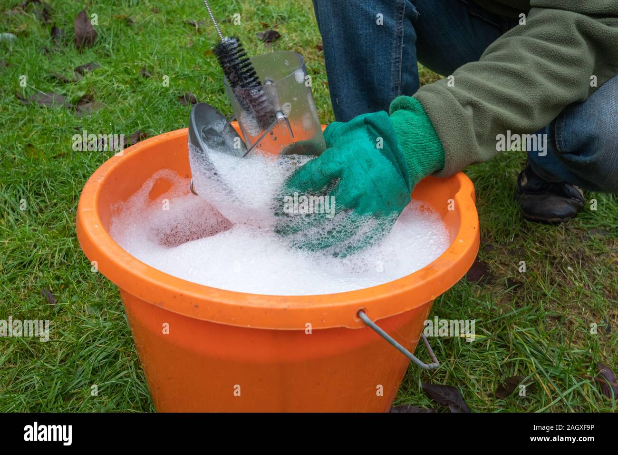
Operator: depth of the green knitted glove located at 362,178
Round it.
Robot: roughly 31 in
Operator: Is the bucket rim located at 271,305 out past 50 in from the camera? (Y/N)
Robot: N
Operator: does point 34,386 sit further than 70 in away from the lens
(Y/N)
Robot: N
Operator: Is point 156,294 or is point 260,137 the farther one from the camera?
Robot: point 260,137
